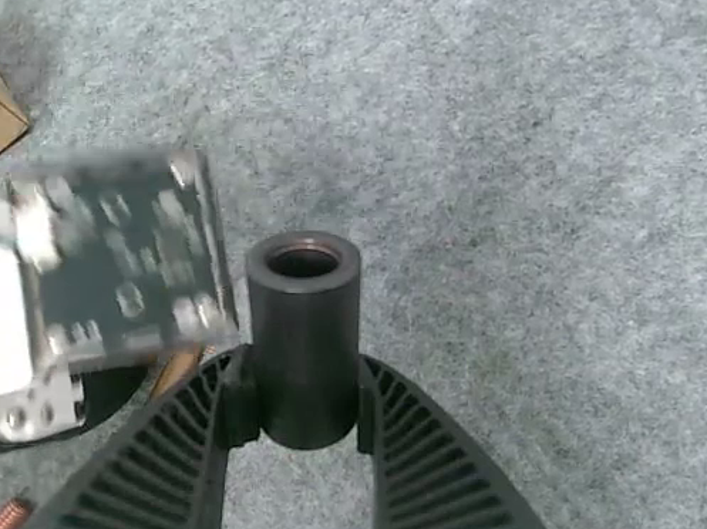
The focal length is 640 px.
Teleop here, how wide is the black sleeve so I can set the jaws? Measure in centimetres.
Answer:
2.0
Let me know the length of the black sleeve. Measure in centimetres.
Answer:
4.2
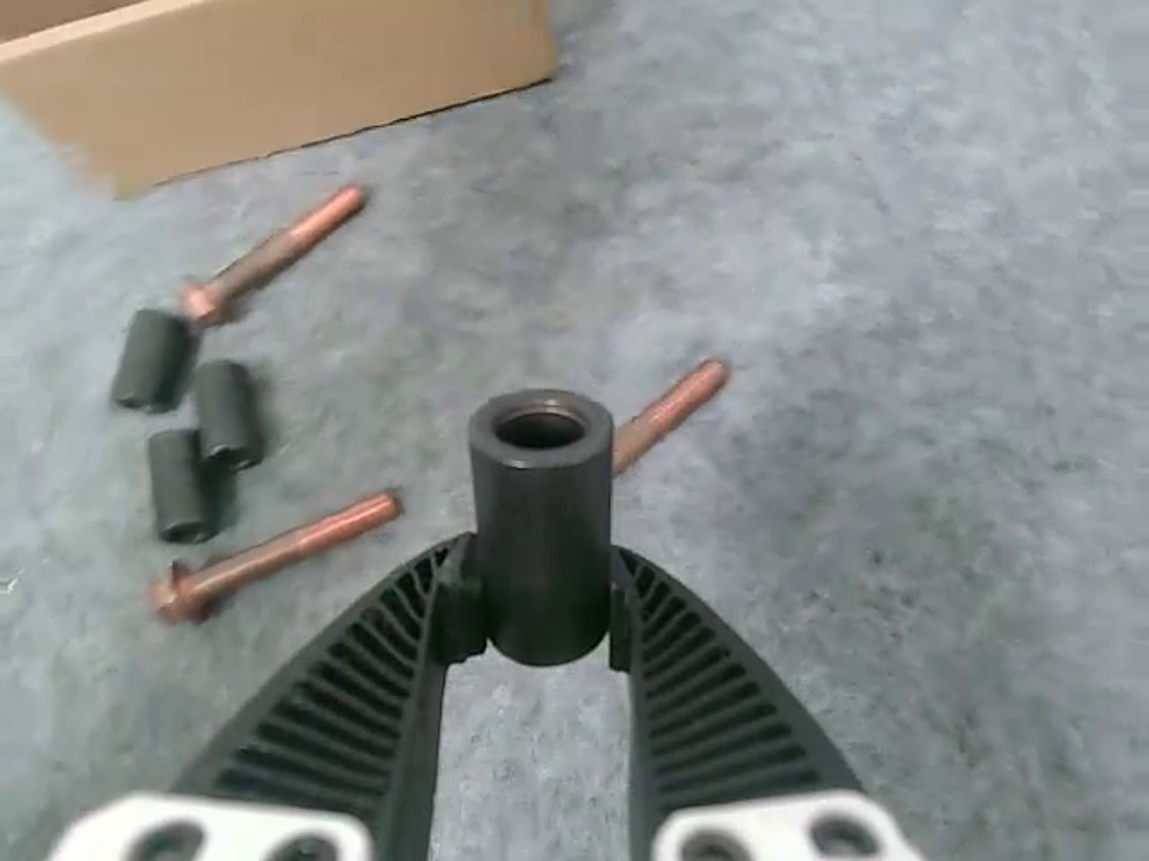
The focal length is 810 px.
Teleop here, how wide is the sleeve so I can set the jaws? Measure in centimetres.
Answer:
1.9
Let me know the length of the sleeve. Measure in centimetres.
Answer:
4.2
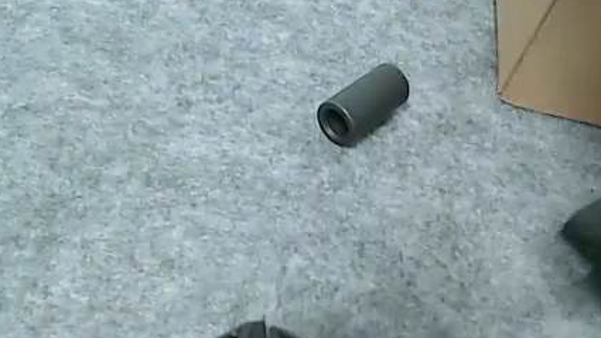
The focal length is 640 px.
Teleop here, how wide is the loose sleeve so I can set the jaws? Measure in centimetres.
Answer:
1.5
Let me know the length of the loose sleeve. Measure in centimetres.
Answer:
3.2
